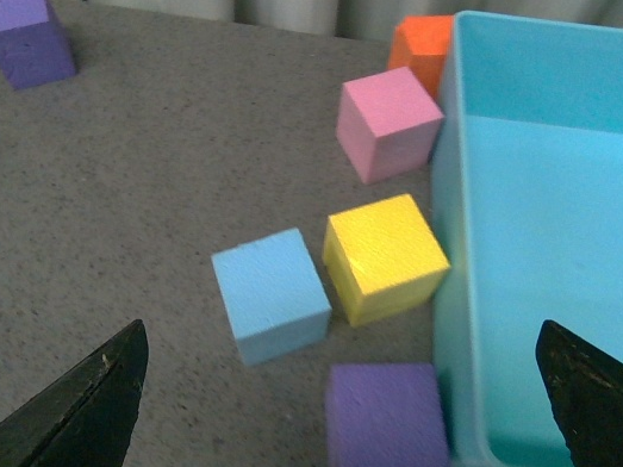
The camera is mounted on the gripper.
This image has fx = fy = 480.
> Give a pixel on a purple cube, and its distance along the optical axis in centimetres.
386,422, 25 cm
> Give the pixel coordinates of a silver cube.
I don't see any silver cube in this image.
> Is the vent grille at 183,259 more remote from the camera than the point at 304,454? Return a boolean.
No vent grille in view, so I can't say.
